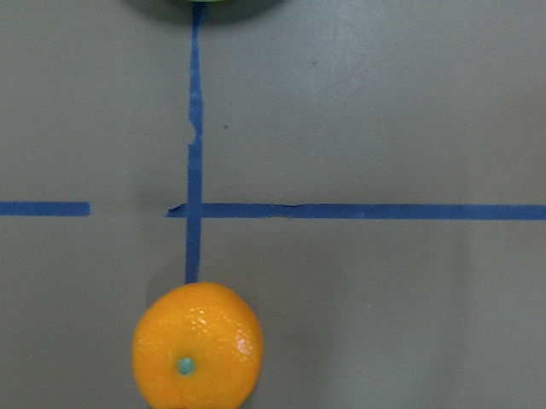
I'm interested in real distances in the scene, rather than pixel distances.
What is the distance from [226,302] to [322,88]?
155 millimetres

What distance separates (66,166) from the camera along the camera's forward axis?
0.906ft

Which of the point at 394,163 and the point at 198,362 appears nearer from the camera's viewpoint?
the point at 198,362

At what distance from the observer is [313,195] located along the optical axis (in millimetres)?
266

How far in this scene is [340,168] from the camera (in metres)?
0.27

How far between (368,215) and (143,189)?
154 mm

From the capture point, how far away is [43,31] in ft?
0.93

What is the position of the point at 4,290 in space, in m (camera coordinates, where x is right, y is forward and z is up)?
(-0.188, 0.274, -0.061)

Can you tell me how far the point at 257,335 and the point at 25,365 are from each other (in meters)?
0.17

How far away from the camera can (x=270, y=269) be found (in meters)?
0.26

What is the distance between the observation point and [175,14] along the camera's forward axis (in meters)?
0.28

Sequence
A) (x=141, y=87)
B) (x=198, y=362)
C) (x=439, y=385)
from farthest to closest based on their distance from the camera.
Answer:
(x=141, y=87) → (x=439, y=385) → (x=198, y=362)

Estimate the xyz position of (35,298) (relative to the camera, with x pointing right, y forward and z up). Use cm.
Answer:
(-16.5, 27.2, -6.6)

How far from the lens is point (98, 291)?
27.0cm

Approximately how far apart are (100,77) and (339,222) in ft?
0.64

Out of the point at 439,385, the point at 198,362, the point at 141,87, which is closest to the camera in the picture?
the point at 198,362

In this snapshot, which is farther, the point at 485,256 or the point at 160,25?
the point at 160,25

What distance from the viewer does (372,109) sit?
267mm

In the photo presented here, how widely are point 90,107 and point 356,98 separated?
18.6 centimetres

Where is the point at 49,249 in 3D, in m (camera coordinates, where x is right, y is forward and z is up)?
(-0.156, 0.274, -0.032)

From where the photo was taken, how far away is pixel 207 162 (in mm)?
271

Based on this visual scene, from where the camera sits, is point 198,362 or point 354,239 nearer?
point 198,362

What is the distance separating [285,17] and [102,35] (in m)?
0.13
